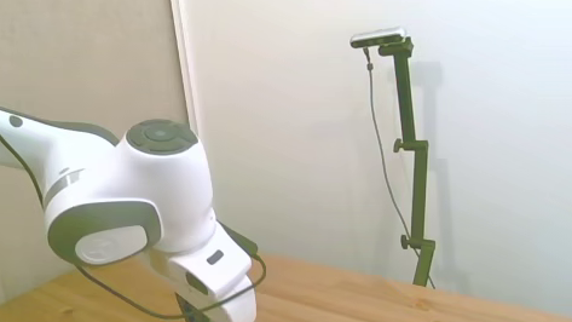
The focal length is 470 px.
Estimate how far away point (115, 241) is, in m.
0.470
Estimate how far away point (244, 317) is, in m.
0.563
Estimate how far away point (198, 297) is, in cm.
59.2
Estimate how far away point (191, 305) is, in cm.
64.5
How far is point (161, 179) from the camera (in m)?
0.466
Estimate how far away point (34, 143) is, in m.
0.518
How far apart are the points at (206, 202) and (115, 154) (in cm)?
11.0
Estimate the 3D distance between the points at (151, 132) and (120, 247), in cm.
12.0
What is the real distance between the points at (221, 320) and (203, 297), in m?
0.035
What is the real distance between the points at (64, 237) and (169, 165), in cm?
12.3
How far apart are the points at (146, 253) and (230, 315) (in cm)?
15.7
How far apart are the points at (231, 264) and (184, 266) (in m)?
0.053
